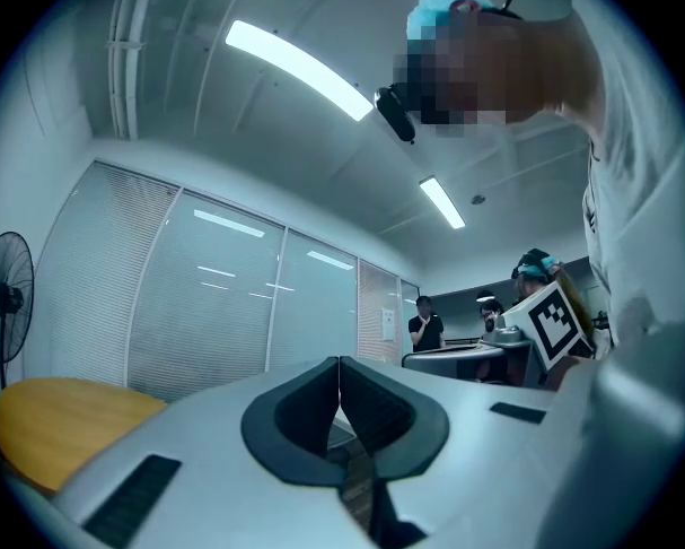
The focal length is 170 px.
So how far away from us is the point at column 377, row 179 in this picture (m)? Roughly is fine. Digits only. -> 2.4
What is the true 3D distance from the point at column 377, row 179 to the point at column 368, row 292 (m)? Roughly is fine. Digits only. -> 1.7
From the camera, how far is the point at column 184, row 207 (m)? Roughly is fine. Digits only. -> 1.1
